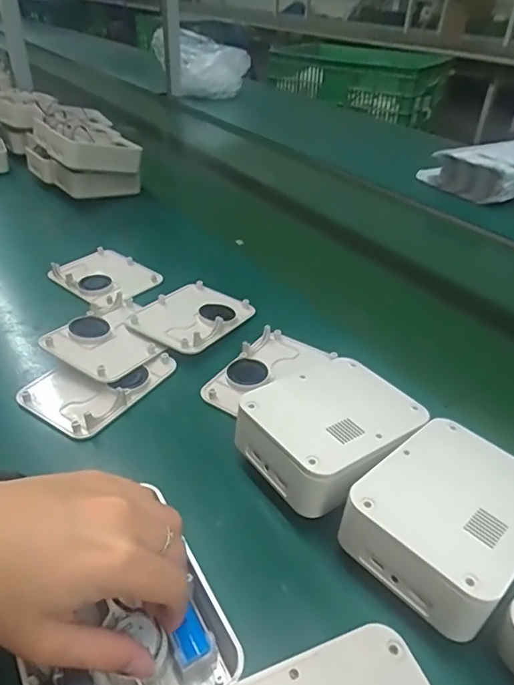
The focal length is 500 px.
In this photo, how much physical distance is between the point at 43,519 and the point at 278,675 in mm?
132

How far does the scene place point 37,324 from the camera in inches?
21.88

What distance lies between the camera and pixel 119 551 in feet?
0.737

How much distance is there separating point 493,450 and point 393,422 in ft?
0.236

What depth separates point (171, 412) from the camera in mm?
458

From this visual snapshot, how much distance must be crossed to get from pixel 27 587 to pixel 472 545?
236 millimetres

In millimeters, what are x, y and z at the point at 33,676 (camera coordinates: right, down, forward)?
(-109, 163, 245)

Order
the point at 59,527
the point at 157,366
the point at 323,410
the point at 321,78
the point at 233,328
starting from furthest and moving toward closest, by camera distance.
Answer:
the point at 321,78
the point at 233,328
the point at 157,366
the point at 323,410
the point at 59,527

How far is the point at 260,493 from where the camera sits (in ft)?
1.246

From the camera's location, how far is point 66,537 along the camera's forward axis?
224 mm

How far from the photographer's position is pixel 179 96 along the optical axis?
1.560 metres

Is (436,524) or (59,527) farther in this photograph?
(436,524)

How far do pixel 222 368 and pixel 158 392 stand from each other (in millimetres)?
66

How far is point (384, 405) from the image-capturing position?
0.391 metres

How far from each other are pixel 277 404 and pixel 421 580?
0.491ft

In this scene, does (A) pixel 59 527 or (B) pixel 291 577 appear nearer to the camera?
(A) pixel 59 527

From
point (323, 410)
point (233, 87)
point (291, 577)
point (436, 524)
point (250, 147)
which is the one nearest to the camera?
point (436, 524)

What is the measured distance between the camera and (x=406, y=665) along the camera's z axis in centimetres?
24.7

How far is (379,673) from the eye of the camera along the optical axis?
243 mm

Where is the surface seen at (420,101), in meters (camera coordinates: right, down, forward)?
(0.635, -0.932, 1.945)

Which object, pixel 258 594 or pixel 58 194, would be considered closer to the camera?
pixel 258 594

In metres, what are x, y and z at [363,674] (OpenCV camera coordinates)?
(0.051, 0.160, 0.242)

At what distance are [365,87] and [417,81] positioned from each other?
218mm
